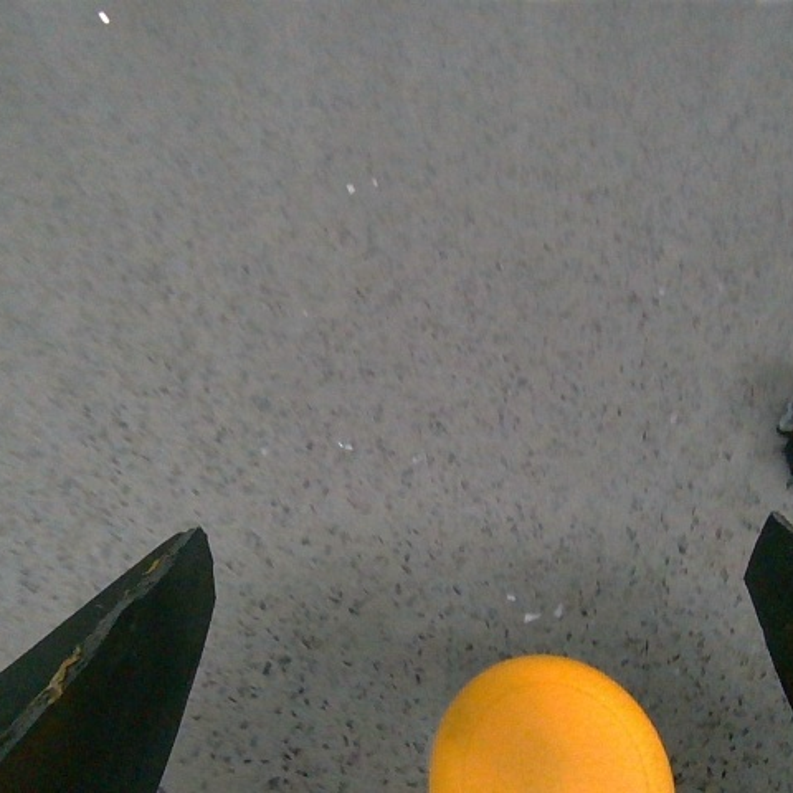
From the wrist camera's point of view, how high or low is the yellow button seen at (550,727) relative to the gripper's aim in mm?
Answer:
down: 26 millimeters
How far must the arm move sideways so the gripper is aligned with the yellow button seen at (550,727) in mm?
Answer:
right: 13 millimeters
